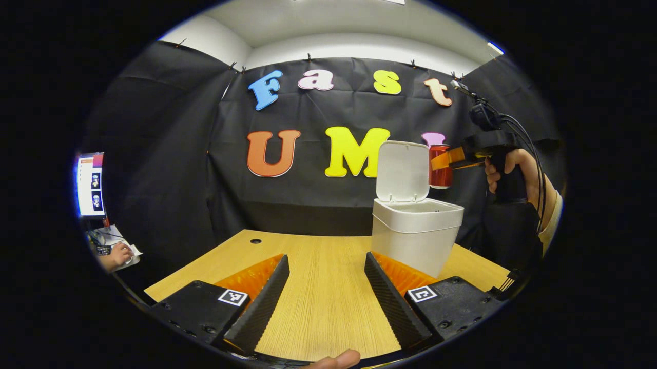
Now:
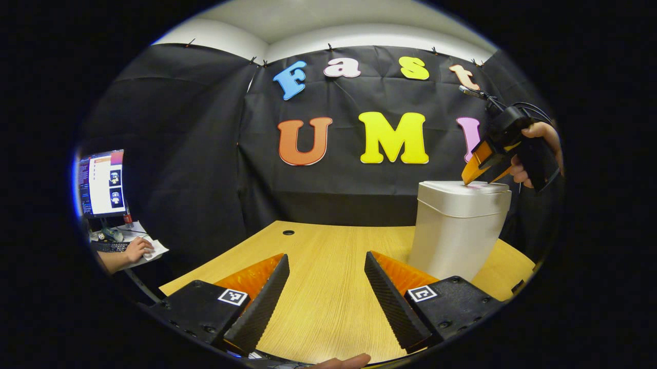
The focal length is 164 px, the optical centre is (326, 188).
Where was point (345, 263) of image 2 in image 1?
[308, 270]
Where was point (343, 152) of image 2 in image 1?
[309, 165]
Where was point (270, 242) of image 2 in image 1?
[239, 250]
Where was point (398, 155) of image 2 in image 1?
[361, 169]
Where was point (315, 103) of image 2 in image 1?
[286, 115]
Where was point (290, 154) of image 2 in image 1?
[258, 165]
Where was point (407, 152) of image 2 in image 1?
[370, 167]
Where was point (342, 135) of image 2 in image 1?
[308, 148]
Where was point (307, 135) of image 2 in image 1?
[275, 147]
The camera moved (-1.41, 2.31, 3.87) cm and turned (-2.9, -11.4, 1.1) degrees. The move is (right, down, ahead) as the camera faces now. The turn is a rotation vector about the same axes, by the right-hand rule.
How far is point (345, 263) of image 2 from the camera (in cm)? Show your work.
In image 1: (308, 270)
Lens distortion: too large to triangulate
Depth by eye ≈ 42.9 cm
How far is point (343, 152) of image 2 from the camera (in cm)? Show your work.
In image 1: (309, 165)
Lens distortion: small
Corrected for the turn = (309, 165) rotated by (2.9, 11.4, -1.1) degrees = (341, 156)
Parallax in y = 156 - 152 = 4 px, too small to triangulate
Depth by eye ≈ 75.3 cm
